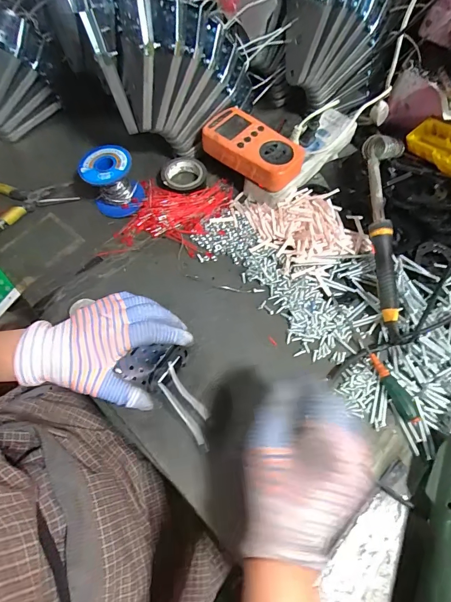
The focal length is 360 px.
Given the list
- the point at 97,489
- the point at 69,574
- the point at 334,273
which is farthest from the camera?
the point at 334,273

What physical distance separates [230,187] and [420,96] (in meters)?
0.298

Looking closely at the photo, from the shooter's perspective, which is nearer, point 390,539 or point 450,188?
point 390,539

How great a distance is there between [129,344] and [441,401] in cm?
32.2

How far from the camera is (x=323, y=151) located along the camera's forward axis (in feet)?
1.594

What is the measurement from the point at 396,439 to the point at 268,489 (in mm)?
185

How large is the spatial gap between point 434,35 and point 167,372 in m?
0.603

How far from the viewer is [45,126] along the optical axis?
544 millimetres

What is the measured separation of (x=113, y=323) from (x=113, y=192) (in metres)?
0.197

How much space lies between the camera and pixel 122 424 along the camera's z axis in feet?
1.176

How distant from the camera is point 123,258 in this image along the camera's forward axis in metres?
0.438

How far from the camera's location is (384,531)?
324 millimetres

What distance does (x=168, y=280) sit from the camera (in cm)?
42.6

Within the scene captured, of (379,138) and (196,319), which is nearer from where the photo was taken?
(196,319)

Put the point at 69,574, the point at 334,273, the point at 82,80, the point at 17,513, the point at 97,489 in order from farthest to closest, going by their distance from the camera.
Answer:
1. the point at 82,80
2. the point at 334,273
3. the point at 97,489
4. the point at 69,574
5. the point at 17,513

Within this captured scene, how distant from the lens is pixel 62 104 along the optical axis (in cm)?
53.0

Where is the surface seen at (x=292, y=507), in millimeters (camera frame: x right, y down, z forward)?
(45, 138, 239)

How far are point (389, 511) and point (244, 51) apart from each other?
54.7 centimetres

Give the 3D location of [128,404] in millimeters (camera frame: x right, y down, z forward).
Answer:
(-91, 97, 334)

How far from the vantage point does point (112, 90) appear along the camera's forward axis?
378mm

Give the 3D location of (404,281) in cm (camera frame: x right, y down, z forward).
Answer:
(21.5, -2.3, 42.6)

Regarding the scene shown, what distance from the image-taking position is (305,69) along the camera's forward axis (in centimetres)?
46.3

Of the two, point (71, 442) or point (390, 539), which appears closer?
point (390, 539)
